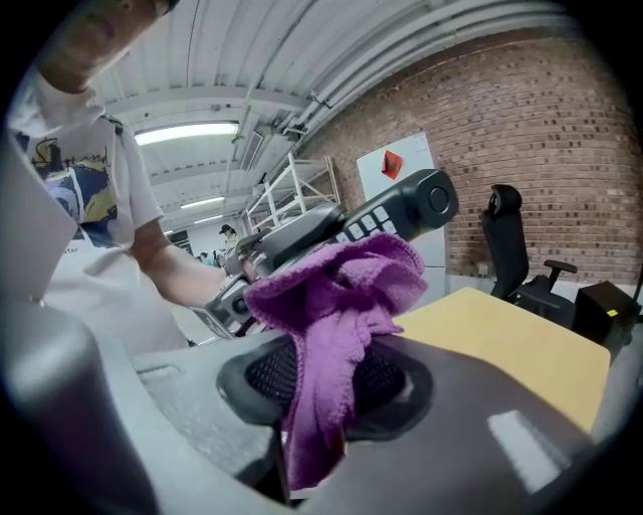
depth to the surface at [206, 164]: 2.25 m.
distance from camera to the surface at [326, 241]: 0.11 m.
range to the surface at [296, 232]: 0.11 m.
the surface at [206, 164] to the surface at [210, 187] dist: 1.17 m.
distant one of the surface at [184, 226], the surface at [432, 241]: The surface at [184, 226].
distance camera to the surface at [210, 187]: 3.21 m.
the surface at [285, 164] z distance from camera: 2.68 m.
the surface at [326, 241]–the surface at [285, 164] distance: 3.20 m.
